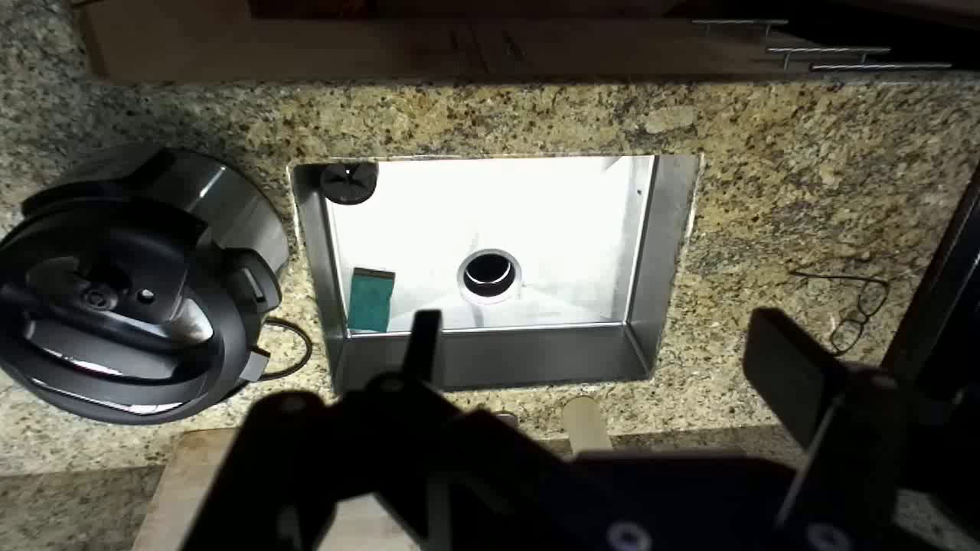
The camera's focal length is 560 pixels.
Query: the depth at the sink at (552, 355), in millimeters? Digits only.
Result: 979
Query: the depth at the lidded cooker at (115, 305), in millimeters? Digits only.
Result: 440
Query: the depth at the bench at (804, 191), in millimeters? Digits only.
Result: 755
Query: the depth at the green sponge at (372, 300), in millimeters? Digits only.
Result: 919
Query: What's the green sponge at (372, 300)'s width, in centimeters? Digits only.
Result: 6.6
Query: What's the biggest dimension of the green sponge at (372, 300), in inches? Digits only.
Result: 4.3
